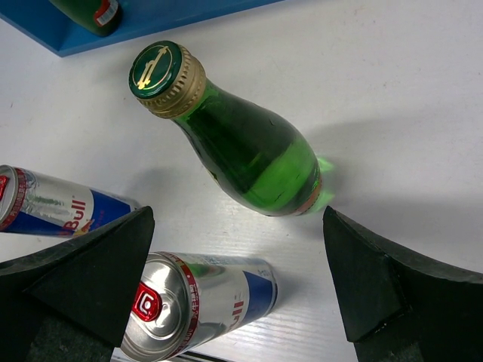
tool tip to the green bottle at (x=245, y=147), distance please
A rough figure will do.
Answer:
I'd put it at 3 centimeters.
